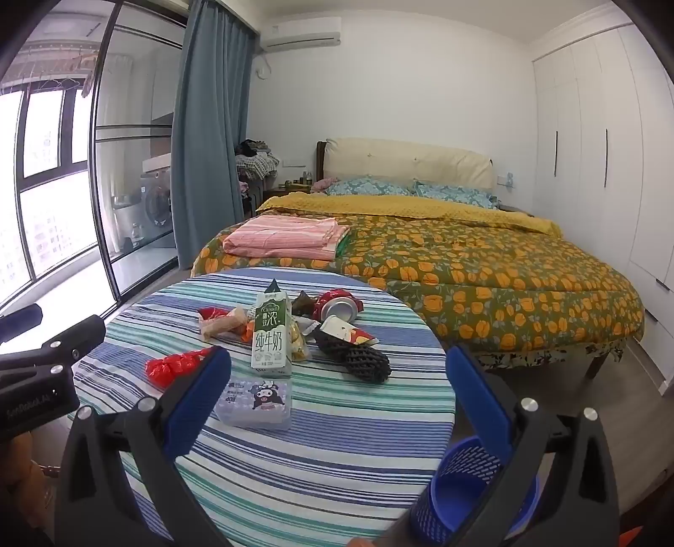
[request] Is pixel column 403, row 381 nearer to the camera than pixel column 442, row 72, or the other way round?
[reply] pixel column 403, row 381
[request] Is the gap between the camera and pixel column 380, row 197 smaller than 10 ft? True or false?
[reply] true
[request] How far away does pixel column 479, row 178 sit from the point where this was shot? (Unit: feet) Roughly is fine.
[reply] 7 ft
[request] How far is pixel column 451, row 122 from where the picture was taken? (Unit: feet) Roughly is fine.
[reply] 7 ft
